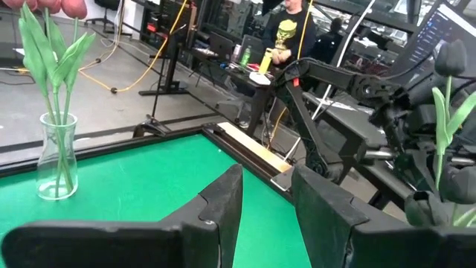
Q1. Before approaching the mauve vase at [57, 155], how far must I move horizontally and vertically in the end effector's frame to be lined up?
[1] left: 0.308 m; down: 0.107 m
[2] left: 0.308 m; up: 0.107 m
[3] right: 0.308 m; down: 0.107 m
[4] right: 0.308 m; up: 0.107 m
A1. 1

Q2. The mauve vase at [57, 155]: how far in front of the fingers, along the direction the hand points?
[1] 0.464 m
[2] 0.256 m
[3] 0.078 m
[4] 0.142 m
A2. 2

